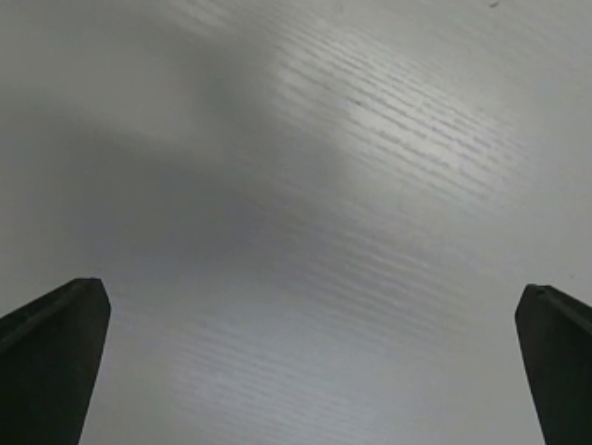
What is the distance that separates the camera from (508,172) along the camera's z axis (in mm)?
271

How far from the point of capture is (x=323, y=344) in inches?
11.13

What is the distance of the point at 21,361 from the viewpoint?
0.357 feet

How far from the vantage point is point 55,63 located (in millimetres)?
249

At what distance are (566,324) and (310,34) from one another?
0.165 metres

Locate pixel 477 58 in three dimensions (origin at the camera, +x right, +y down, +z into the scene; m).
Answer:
(0.069, -0.063, 0.260)

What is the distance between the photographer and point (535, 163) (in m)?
0.271

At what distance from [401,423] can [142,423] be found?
108 mm

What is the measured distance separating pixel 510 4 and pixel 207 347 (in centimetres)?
17.8

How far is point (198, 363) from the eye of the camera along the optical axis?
280mm

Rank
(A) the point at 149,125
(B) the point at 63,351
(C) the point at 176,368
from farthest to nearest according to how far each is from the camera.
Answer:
(C) the point at 176,368 > (A) the point at 149,125 > (B) the point at 63,351

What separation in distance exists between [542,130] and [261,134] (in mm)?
110

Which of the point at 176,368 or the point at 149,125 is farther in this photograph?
the point at 176,368

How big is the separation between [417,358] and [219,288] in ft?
0.287

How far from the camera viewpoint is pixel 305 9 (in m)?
0.251

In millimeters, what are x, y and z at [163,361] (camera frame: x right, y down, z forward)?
(-53, 56, 279)

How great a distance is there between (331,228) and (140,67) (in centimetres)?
9.4

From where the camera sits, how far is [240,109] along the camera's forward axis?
258 mm

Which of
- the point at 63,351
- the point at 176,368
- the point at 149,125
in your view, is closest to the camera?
the point at 63,351

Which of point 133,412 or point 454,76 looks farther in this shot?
point 133,412

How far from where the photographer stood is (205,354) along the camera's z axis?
0.280m

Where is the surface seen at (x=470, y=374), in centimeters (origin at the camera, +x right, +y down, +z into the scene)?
(7.4, 6.4, 29.1)

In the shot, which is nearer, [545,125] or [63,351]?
[63,351]
